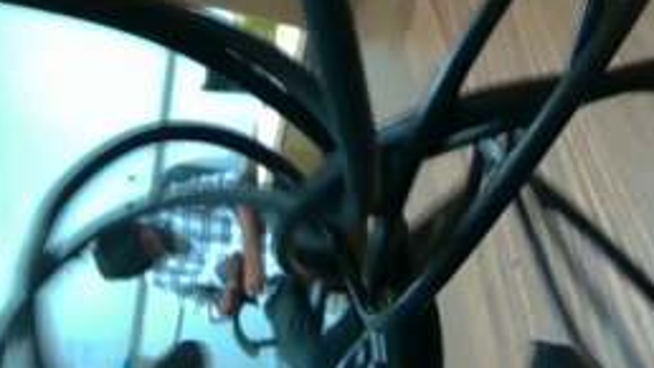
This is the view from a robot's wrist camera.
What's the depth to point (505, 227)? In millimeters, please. 403 millimeters
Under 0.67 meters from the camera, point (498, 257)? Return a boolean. true
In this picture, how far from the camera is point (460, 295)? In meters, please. 0.456 meters
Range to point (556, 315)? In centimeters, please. 34.0 centimeters
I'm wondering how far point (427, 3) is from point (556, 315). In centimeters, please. 29.9 centimeters
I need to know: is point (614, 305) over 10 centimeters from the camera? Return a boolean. true
